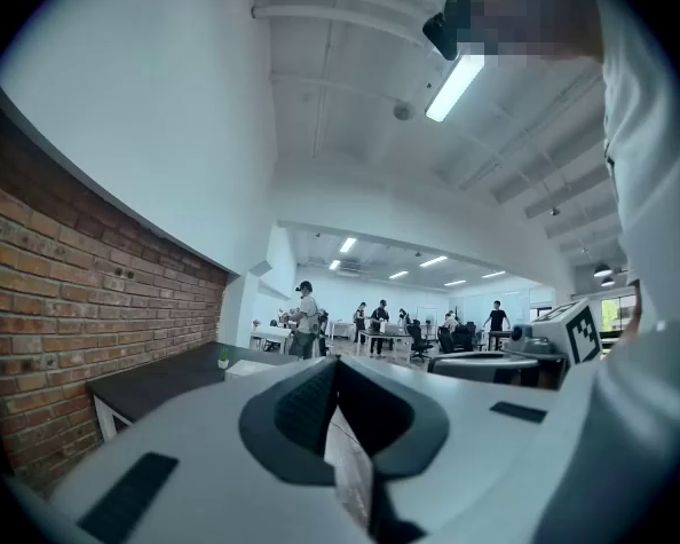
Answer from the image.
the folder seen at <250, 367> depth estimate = 83 centimetres.
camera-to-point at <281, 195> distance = 190 centimetres.
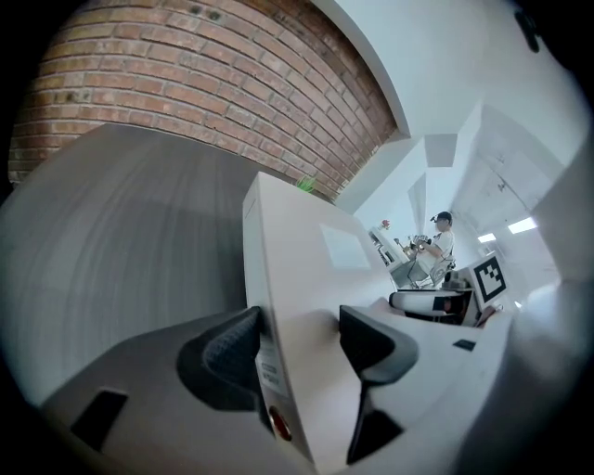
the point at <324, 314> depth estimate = 9 centimetres.
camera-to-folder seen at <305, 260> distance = 11 centimetres.
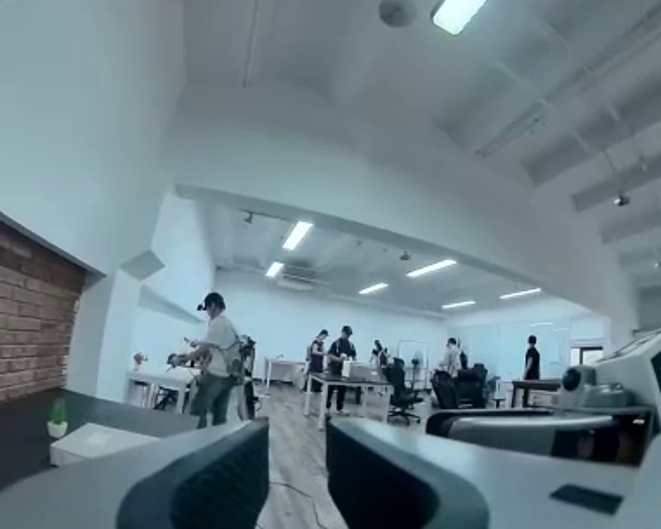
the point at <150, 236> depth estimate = 129 centimetres.
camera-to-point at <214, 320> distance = 211 centimetres.
